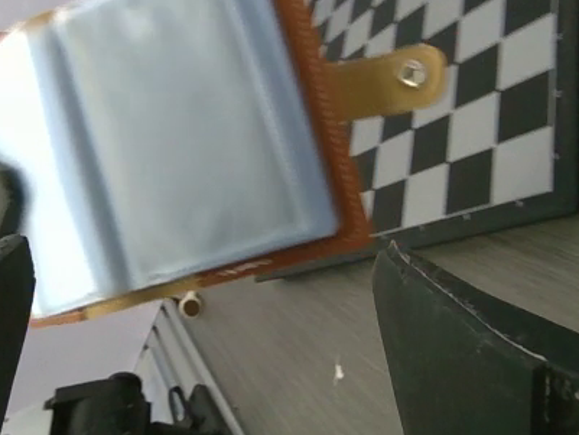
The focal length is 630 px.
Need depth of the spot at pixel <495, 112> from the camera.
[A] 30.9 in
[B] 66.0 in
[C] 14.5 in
C

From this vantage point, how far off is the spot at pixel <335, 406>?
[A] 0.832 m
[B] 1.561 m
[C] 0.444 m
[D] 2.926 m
C

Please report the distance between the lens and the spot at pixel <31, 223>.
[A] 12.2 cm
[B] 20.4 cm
B

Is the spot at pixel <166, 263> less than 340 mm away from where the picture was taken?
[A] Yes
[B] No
A

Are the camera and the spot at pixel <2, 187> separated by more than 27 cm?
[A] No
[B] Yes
A

